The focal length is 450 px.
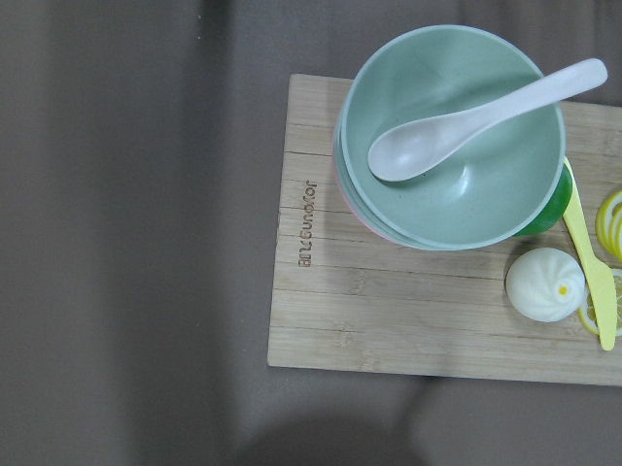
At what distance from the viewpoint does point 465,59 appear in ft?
0.944

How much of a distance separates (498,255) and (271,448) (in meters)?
0.251

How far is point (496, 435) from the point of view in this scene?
39.0cm

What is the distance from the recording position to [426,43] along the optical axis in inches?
10.77

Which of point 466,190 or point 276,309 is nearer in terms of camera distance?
point 466,190

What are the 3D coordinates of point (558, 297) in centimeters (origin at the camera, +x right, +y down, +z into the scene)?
(19.0, 5.1, 34.6)

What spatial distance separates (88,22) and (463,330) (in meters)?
0.397

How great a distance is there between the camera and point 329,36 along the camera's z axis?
0.372 m

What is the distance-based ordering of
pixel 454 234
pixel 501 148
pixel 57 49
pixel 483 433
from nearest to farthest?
pixel 454 234, pixel 501 148, pixel 57 49, pixel 483 433

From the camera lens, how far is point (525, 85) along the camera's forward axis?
282 millimetres

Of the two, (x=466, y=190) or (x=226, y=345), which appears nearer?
(x=466, y=190)

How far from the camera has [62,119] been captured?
14.35 inches

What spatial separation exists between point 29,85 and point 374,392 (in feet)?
1.252

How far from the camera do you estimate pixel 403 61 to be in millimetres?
280

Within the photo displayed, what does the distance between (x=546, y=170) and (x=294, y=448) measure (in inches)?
11.55

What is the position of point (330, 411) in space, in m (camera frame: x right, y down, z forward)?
(0.016, 0.153, 0.383)

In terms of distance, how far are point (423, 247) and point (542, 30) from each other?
0.245 metres

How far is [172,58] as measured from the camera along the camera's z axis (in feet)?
1.203

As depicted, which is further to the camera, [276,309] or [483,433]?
[483,433]

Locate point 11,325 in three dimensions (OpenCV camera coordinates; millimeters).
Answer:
(-248, 78, 369)

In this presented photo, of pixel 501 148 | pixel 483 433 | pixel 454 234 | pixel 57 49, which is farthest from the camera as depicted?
pixel 483 433

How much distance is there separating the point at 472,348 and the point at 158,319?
26.3 centimetres

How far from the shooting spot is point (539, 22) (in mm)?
379
